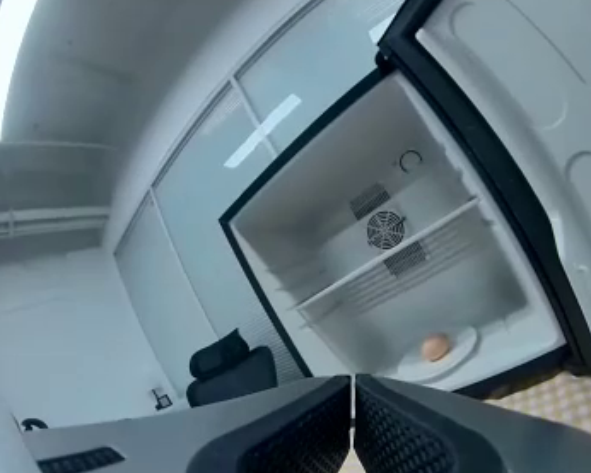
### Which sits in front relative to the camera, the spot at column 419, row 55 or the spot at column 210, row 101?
the spot at column 419, row 55

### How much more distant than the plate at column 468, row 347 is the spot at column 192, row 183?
~1.420 metres

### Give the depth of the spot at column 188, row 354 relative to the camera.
~1.992 metres

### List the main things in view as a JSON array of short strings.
["open fridge", "wire shelf", "fan grille", "egg-shaped object", "plate", "chair", "glass partition", "gripper"]

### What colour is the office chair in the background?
The office chair is black.

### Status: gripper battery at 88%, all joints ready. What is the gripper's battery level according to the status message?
It is at 88%.

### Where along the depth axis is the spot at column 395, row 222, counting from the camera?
~0.502 metres

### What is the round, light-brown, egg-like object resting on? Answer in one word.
Plate

